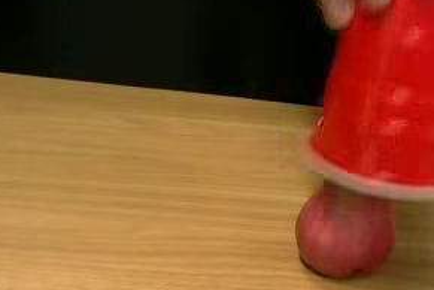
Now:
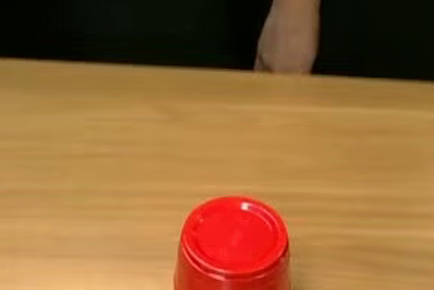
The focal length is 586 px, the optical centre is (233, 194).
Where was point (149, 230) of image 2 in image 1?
[103, 224]
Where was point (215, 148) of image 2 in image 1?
[189, 154]
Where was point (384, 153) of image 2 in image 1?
hidden
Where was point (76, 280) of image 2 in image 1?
[1, 268]
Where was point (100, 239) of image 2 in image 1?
[39, 229]
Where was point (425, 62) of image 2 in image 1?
hidden
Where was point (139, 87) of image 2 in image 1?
[105, 98]
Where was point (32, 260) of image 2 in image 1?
out of view
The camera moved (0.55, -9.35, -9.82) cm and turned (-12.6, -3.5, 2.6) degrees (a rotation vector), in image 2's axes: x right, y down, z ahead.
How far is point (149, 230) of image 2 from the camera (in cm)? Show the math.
Same point in image 1: (103, 224)
Lens distortion: small
With the camera's turn undone = (103, 224) rotated by (12.6, 3.5, -2.6) degrees = (137, 100)
Disparity in y = 100 - 230 = -130 px
Pixels from centre = 100 - 194 = -94 px
Depth = (focal length * move down - pixels from centre * move ahead) / disparity = (586 * (-9.35) - (-94) * (-9.82)) / (-130) = (-5479.1 - 923.08) / (-130) = -6402.18 / (-130) = 49.2 cm
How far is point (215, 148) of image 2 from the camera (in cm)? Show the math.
Same point in image 1: (189, 154)
Lens distortion: small
With the camera's turn undone = (189, 154) rotated by (12.6, 3.5, -2.6) degrees = (219, 22)
Disparity in y = 22 - 148 = -126 px
Pixels from centre = 22 - 194 = -172 px
Depth = (focal length * move down - pixels from centre * move ahead) / disparity = (586 * (-9.35) - (-172) * (-9.82)) / (-126) = (-5479.1 - 1689.04) / (-126) = -7168.14 / (-126) = 56.9 cm
